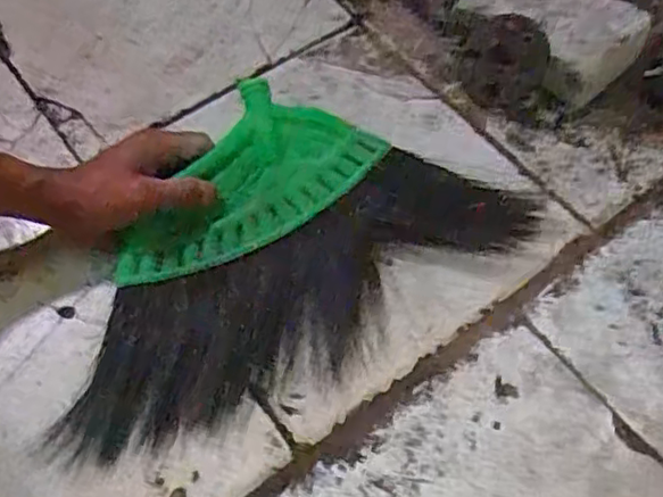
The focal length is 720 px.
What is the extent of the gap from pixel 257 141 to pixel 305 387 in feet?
0.656

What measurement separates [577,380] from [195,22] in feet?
1.540

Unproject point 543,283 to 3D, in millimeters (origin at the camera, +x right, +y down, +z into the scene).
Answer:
(165, 28, 576)

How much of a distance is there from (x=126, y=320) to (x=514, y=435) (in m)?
0.292

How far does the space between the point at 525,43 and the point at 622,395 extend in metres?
0.310

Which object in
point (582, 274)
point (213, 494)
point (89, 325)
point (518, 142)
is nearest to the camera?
point (213, 494)

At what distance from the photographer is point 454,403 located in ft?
1.714

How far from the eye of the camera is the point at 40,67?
65.9 centimetres

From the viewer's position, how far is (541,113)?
665 mm

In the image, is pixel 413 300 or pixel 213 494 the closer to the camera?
pixel 213 494

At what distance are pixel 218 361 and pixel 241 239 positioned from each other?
0.094 m

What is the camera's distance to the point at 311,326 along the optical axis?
21.22 inches

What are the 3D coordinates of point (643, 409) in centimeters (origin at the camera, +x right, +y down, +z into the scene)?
(22.3, 11.6, 53.2)

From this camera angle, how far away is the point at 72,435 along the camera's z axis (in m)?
0.487

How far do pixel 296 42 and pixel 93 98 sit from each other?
0.645 feet

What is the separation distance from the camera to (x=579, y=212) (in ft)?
2.000

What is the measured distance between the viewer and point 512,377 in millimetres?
538

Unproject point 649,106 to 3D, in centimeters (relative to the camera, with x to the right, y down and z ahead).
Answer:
(27.9, -12.5, 65.8)

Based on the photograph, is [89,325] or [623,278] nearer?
[89,325]

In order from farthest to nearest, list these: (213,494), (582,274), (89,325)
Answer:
1. (582,274)
2. (89,325)
3. (213,494)

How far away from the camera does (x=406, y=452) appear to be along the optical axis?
0.503m

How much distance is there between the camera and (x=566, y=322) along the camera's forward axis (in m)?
0.564
